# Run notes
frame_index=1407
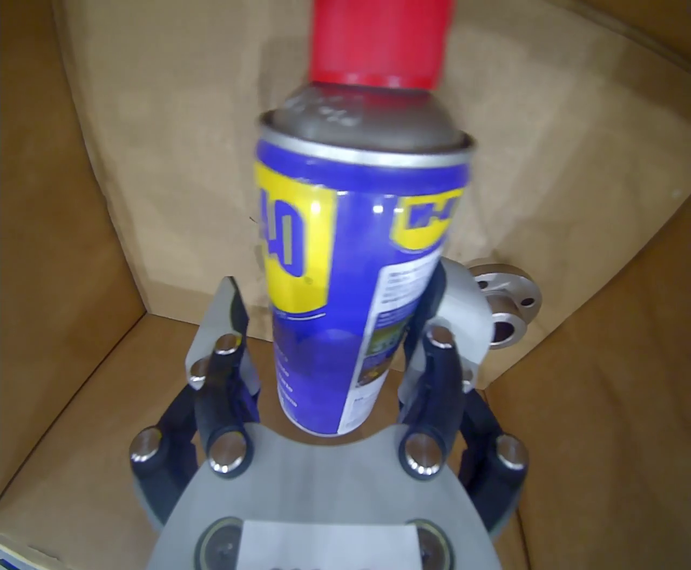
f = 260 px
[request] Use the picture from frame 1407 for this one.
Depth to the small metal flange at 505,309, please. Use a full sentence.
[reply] The range from the camera to the small metal flange at 505,309 is 12.5 cm.
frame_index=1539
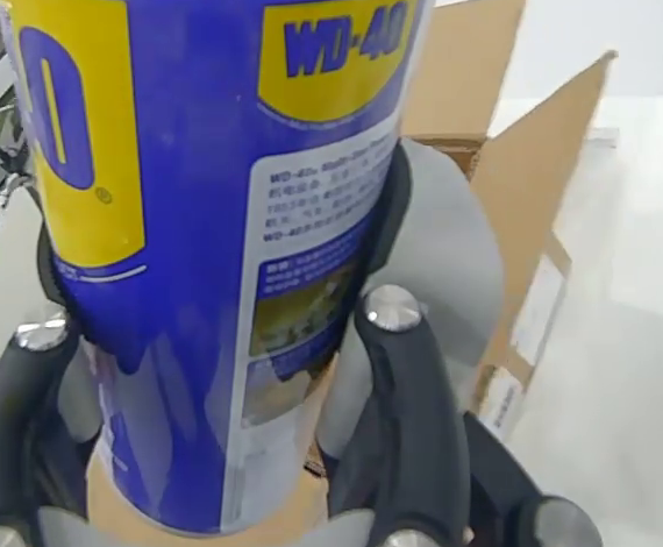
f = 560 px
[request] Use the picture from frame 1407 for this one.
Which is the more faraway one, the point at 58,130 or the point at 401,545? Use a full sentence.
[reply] Of the point at 58,130 and the point at 401,545, the more remote from the camera is the point at 58,130.
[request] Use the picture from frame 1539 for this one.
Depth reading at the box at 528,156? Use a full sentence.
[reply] The depth of the box at 528,156 is 29.9 cm.
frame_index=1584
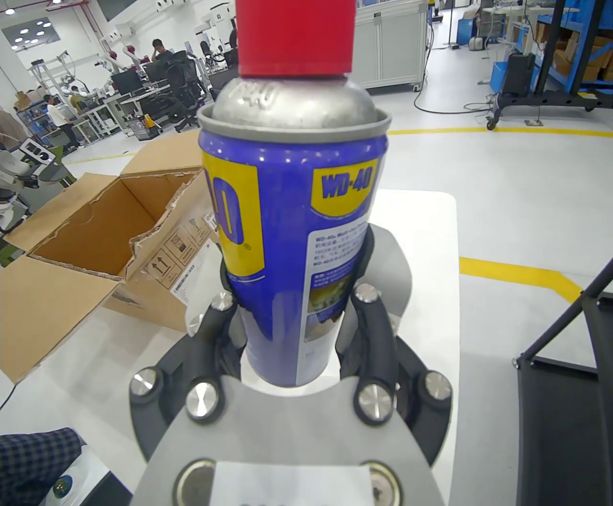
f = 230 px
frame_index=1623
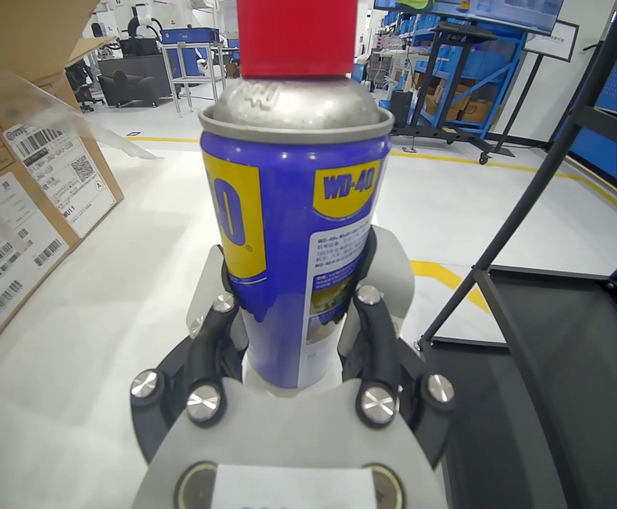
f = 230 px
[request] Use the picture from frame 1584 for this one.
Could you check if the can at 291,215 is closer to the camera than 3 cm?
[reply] no
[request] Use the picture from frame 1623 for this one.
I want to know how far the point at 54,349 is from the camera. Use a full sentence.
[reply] The point at 54,349 is at a depth of 17.6 cm.
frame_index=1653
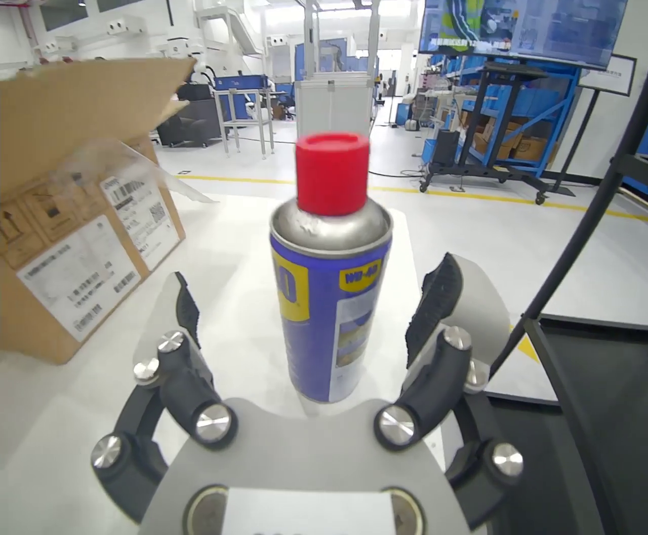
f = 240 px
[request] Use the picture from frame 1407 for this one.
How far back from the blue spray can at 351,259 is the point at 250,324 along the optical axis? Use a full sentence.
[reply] Measured from the camera, the point at 250,324 sits behind the blue spray can at 351,259 by 12.7 cm.
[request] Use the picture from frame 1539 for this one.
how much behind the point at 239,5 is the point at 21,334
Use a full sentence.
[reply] The additional distance from the camera to the point at 21,334, beyond the point at 239,5, is 2.6 cm.
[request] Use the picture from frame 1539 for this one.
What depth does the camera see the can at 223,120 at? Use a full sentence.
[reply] From where the picture was taken, the can at 223,120 is about 6.5 cm away.
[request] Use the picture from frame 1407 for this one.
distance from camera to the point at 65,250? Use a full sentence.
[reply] The camera is separated from the point at 65,250 by 12.6 cm.
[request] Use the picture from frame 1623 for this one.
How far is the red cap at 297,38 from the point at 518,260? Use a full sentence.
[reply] The direct distance between the red cap at 297,38 and the point at 518,260 works out to 187.3 cm.
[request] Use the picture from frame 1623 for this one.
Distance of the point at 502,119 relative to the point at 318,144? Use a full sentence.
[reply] The point at 502,119 lies at a distance from the point at 318,144 of about 478.5 cm.
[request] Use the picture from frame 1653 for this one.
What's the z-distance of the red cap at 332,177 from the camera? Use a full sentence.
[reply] The red cap at 332,177 sits 9.4 cm from the camera.
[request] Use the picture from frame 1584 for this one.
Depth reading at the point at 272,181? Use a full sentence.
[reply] Looking through the camera, the point at 272,181 is about 6.2 cm away.
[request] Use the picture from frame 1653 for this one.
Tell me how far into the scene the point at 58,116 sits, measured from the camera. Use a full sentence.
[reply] Relative to the camera, the point at 58,116 sits at a depth of 16.2 cm.
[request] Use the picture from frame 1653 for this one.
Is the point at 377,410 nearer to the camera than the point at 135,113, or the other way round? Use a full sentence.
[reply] Of the point at 377,410 and the point at 135,113, the one nearer the lens is the point at 377,410.
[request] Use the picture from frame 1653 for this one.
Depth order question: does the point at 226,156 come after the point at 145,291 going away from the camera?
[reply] yes
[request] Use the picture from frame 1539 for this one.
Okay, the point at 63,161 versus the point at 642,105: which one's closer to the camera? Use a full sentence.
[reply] Of the point at 642,105 and the point at 63,161, the one nearer the lens is the point at 63,161.
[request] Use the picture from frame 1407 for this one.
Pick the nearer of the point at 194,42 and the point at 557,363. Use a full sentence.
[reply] Between the point at 194,42 and the point at 557,363, the one more in the foreground is the point at 194,42.
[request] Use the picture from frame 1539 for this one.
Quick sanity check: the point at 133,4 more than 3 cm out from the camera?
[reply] yes
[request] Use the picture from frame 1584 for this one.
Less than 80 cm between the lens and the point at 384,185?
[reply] no
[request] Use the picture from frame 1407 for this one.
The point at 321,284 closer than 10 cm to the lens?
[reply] yes
